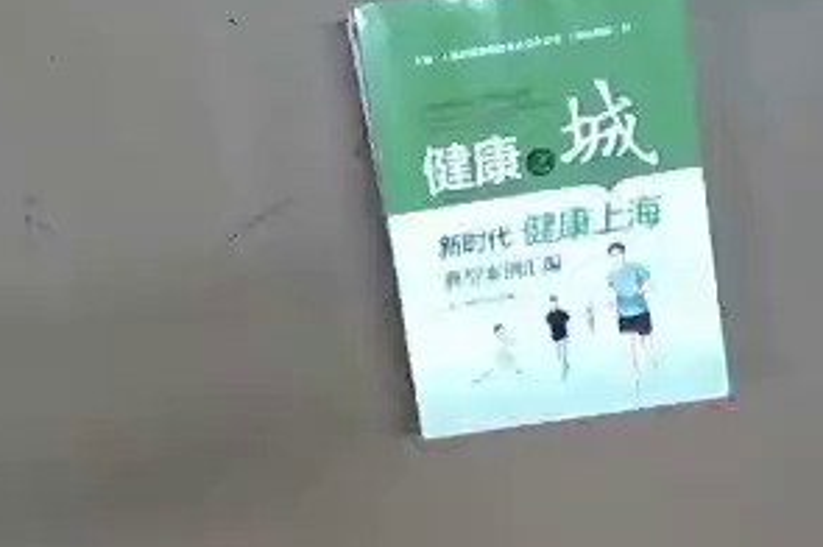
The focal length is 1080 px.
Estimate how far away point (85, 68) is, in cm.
61.1
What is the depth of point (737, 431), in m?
0.646
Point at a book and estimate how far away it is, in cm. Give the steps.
Location: (528, 104)
Edge pixels: (386, 217), (701, 175)
Size in the image = √((701 - 386)² + (217 - 175)²) = 318 px
Real size ≈ 17.2 cm
Depth = focal length × real size / size in the image = 1080 × 17.2 / 318 = 58.4 cm
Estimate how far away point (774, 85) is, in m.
0.617
